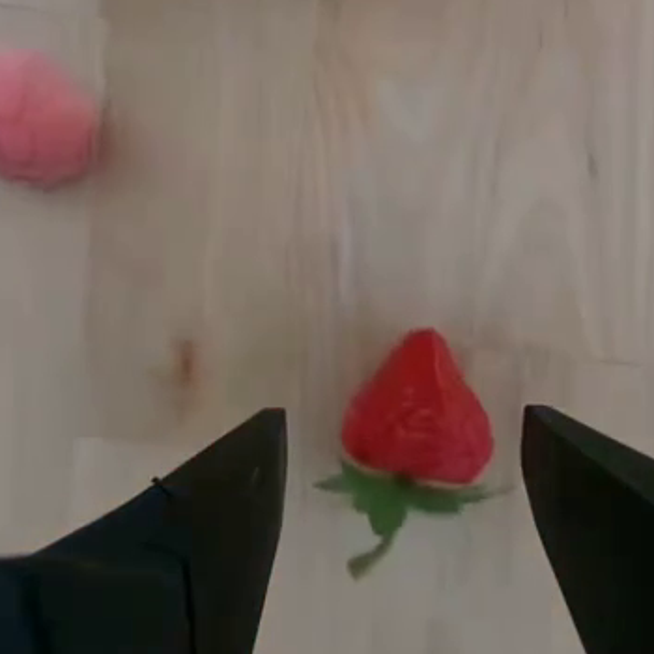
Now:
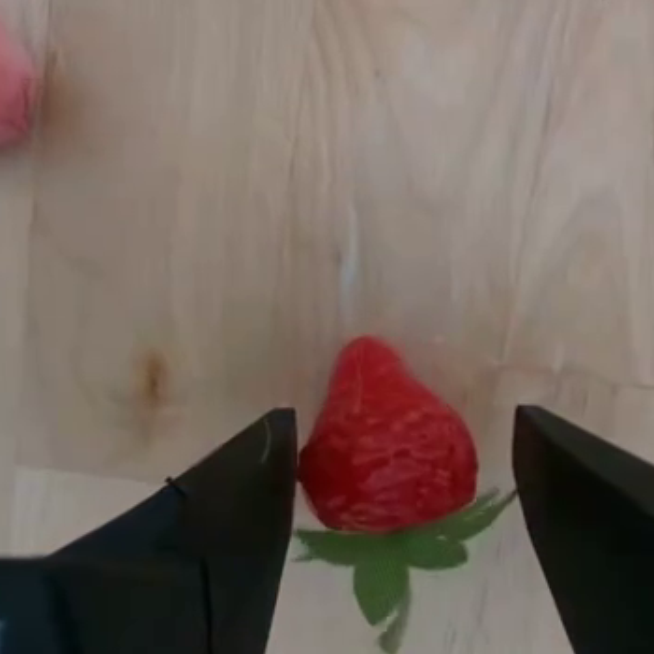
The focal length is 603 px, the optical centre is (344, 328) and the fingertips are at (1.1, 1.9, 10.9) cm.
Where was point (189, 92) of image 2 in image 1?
[215, 133]
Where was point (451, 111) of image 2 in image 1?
[421, 142]
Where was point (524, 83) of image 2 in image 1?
[479, 119]
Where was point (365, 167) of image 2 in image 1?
[355, 188]
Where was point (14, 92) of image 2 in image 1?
[84, 136]
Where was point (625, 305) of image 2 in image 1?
[572, 293]
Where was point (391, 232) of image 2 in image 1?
[377, 239]
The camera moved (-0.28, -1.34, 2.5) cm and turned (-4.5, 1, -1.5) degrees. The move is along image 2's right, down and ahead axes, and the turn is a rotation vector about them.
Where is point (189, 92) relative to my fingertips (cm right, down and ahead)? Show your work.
Match in image 1: (215, 133)
Lens distortion: small, but the parallax is too slight for a reliable depth
Depth by eye ≈ 10.5 cm
Right of the camera = (x - centre x) · depth / focal length = (189 - 344) · 10.5 / 603 = -2.7 cm
Down from the camera = (y - centre y) · depth / focal length = (92 - 328) · 10.5 / 603 = -4.1 cm
Offset = (right, down, depth) - fingertips = (-2.7, -4.1, 10.5) - (1.1, 1.9, 10.9) = (-3.8, -6.0, -0.4) cm
Between the fingers? no
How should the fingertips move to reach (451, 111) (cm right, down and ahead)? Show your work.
Match in image 1: (421, 142)
Lens distortion: small
Corrected for the turn = (421, 142) rotated by (4.5, -1, 1.5) degrees = (418, 91)
Shift in x = 418 - 451 = -33 px
Pixels from centre = 418 - 344 = 74 px
Depth = (focal length · move right - pixels from centre · move ahead) / shift = (603 · (-0.28) - 74 · 2.5) / (-33) = (-168.84 - 185) / (-33) = -353.84 / (-33) = 10.7 cm
Right of the camera = (x - centre x) · depth / focal length = (451 - 344) · 10.7 / 603 = 1.9 cm
Down from the camera = (y - centre y) · depth / focal length = (111 - 328) · 10.7 / 603 = -3.9 cm
Offset = (right, down, depth) - fingertips = (1.9, -3.9, 10.7) - (1.1, 1.9, 10.9) = (0.8, -5.8, -0.2) cm
Between the fingers? no
